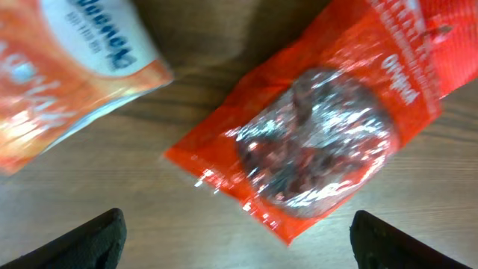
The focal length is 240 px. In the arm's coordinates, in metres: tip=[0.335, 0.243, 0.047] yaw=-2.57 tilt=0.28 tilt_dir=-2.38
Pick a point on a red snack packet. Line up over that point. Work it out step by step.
Red snack packet: pixel (317, 116)
Where the gripper would land: (226, 196)
Gap right in the image: about 0.042 m
Gap up in the image: about 0.035 m
Image right, in the arm's axes = (cos(yaw), sin(yaw)) = (cos(-2.57), sin(-2.57)) = (-0.841, -0.541)
Image up, in the arm's axes = (-sin(yaw), cos(yaw)) = (0.541, -0.841)
Move = gap right * image right + gap up * image up = 0.042 * (-0.841, -0.541) + 0.035 * (0.541, -0.841) = (-0.016, -0.052) m
Goal = tip + move = (0.335, 0.243) + (-0.016, -0.052) = (0.319, 0.191) m
Distance to move = sqrt((-0.016)^2 + (-0.052)^2) = 0.054 m
Lined up before the move (within 0.02 m)? 0.054 >= 0.02, so no
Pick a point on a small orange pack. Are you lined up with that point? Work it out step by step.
Small orange pack: pixel (82, 64)
Where the gripper would land: (226, 196)
Gap right in the image: about -0.048 m
Gap up in the image: about 0.059 m
Image right, in the arm's axes = (cos(yaw), sin(yaw)) = (cos(-2.57), sin(-2.57)) = (-0.841, -0.541)
Image up, in the arm's axes = (-sin(yaw), cos(yaw)) = (0.541, -0.841)
Move = gap right * image right + gap up * image up = -0.048 * (-0.841, -0.541) + 0.059 * (0.541, -0.841) = (0.072, -0.024) m
Goal = tip + move = (0.335, 0.243) + (0.072, -0.024) = (0.407, 0.219) m
Distance to move = sqrt(0.072^2 + (-0.024)^2) = 0.076 m
Lined up (within 0.02 m)? 0.076 >= 0.02, so no
